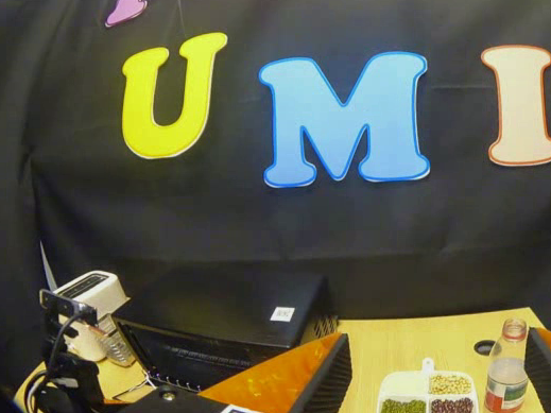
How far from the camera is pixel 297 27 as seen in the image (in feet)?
2.14

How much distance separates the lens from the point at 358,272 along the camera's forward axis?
0.70m

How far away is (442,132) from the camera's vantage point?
595 mm

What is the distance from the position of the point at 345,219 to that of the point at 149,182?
0.49 metres

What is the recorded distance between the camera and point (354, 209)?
2.240ft

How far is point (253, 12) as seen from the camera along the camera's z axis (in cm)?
66.2

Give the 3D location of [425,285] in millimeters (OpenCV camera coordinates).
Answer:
(305, 194, 652)

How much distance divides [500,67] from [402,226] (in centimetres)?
43.4

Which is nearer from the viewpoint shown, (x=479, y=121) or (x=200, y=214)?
(x=479, y=121)

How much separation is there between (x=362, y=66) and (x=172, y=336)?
0.65m

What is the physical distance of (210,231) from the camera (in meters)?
0.79

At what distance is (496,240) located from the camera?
58.0 centimetres

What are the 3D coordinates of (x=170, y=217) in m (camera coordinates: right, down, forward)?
(-0.265, 0.030, 0.811)

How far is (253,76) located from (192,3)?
0.998ft

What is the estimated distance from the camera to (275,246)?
2.474 ft

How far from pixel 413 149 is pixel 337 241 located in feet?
0.88

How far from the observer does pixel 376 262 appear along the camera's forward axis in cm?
68.3

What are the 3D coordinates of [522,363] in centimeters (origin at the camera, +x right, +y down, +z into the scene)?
(26.1, 22.2, 28.2)

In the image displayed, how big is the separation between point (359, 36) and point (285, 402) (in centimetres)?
72.0

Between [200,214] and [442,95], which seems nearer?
[442,95]
